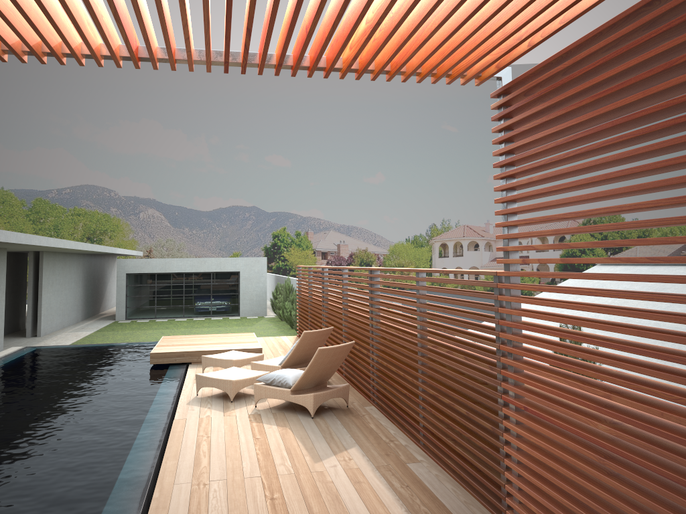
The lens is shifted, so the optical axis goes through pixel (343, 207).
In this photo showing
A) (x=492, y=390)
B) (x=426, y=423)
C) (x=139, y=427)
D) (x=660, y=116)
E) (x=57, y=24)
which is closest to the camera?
(x=660, y=116)

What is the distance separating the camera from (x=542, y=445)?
142 inches

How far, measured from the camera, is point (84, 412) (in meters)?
7.38

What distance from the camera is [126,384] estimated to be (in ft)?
29.8

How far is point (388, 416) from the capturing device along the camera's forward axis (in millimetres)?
6861

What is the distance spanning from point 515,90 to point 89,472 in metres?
4.82

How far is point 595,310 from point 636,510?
94 cm

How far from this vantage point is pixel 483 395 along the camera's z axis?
447cm

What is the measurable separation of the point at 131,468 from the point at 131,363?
610 cm

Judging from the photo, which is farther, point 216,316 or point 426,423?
point 216,316

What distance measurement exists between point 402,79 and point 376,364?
4308mm

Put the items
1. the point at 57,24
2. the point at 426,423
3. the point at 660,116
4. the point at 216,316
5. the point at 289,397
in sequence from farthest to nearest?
the point at 216,316, the point at 289,397, the point at 426,423, the point at 57,24, the point at 660,116

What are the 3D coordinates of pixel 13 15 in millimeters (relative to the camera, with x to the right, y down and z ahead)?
(-1724, -1004, 3099)

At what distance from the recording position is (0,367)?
1080 centimetres

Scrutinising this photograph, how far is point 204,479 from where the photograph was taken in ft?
16.5

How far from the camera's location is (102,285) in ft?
104

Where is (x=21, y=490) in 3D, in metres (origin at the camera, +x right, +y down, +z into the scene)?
(-2.64, 2.32, 4.85)

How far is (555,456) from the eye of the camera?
3599mm

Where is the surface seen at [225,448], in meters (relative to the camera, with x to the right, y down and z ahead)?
(-1.16, 2.39, 5.87)

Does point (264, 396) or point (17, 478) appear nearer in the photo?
point (17, 478)

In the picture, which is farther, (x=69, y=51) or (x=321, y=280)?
(x=321, y=280)

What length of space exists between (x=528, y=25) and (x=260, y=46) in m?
1.62

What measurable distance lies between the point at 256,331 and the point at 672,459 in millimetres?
19630
